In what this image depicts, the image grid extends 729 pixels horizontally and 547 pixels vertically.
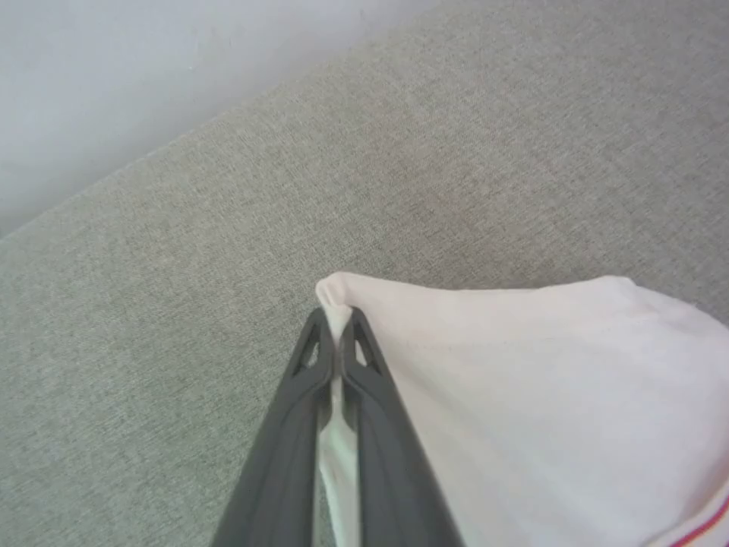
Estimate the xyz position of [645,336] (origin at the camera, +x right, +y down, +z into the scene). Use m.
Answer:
(0.100, 0.022, 0.134)

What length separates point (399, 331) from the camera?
0.14 m

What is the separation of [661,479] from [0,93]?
0.36 m

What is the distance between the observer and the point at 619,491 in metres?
0.12

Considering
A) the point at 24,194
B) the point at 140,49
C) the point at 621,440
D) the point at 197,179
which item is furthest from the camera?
the point at 24,194

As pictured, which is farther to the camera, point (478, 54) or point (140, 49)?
point (140, 49)

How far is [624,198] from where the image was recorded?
15.5 cm

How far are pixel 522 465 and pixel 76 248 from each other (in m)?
0.20

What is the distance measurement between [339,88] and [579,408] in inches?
6.70

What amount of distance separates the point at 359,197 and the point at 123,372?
0.12 metres

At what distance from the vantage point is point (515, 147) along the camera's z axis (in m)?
0.16

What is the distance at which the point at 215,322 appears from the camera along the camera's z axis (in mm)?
144

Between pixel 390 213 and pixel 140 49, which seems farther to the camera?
pixel 140 49

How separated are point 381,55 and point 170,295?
0.15m

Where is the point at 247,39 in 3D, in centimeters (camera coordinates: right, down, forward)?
(-8.4, -16.8, 25.5)

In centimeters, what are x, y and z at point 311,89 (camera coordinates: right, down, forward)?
(-2.7, -9.2, 18.2)

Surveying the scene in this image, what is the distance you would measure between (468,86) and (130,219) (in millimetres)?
169

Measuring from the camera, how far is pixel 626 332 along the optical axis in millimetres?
135

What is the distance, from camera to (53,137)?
242 millimetres

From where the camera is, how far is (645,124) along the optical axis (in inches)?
6.55

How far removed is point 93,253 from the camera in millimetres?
155

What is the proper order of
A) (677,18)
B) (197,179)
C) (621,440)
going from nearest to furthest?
(621,440) → (197,179) → (677,18)

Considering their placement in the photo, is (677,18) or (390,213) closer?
(390,213)
